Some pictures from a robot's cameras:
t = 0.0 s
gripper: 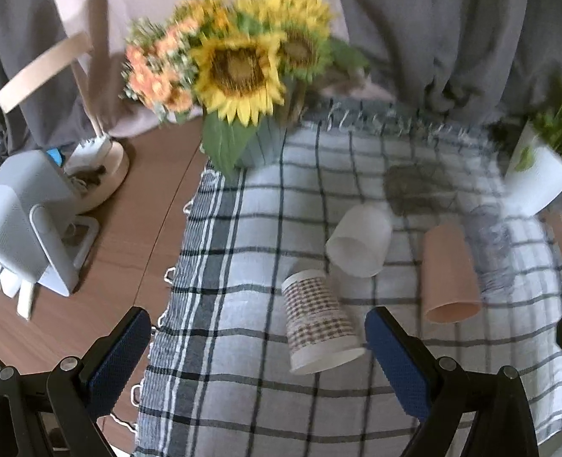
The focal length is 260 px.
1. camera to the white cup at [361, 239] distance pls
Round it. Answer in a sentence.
I'd say 26 centimeters.
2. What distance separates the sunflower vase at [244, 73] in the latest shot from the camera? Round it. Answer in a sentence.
It's roughly 22 centimeters from the lens.
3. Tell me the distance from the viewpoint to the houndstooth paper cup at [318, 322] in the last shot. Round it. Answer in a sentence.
The depth is 22 centimeters.
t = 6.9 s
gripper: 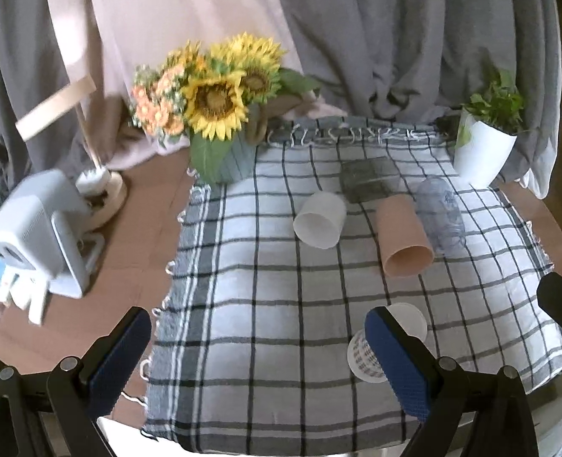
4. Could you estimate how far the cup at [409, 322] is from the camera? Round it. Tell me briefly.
Somewhere near 21 centimeters.
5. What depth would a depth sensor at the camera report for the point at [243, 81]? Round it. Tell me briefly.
Somewhere near 31 centimeters.
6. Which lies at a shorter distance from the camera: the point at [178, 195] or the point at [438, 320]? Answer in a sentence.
That's the point at [438, 320].
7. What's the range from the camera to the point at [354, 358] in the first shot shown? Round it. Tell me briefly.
Around 23 centimeters.
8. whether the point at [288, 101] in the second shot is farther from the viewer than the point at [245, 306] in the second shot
yes
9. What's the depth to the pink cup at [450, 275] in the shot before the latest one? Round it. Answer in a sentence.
It's roughly 23 centimeters from the lens.
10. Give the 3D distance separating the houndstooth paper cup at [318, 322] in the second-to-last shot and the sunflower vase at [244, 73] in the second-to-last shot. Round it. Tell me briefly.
Roughly 24 centimeters in a straight line.
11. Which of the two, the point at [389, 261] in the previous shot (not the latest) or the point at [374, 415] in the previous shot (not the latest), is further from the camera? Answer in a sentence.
The point at [389, 261] in the previous shot (not the latest) is more distant.
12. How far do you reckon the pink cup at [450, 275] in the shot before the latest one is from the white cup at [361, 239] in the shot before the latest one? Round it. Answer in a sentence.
I get 11 centimeters.
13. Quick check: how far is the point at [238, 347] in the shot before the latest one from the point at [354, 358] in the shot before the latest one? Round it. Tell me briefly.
Roughly 12 centimeters.
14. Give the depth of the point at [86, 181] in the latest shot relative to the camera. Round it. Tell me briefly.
Close to 47 centimeters.
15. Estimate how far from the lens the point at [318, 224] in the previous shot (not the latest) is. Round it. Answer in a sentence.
That's 35 centimeters.
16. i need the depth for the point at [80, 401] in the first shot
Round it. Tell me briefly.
4 centimeters from the camera.
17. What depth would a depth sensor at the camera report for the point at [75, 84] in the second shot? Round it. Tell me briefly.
Estimated at 28 centimeters.
